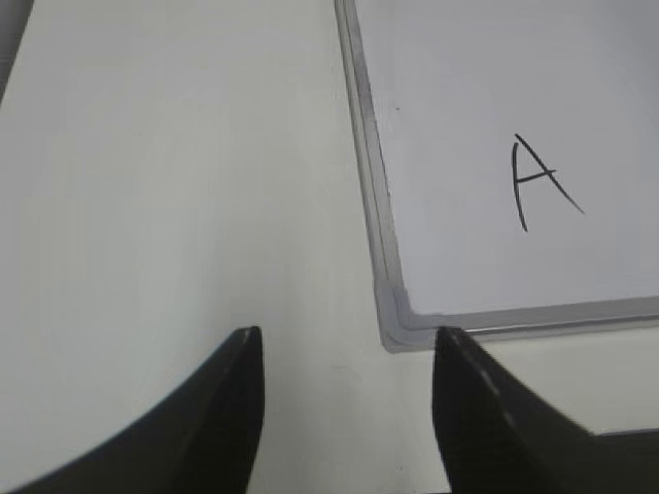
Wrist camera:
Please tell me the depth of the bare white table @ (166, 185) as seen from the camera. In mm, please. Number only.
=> 407
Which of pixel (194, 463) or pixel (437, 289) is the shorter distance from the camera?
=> pixel (194, 463)
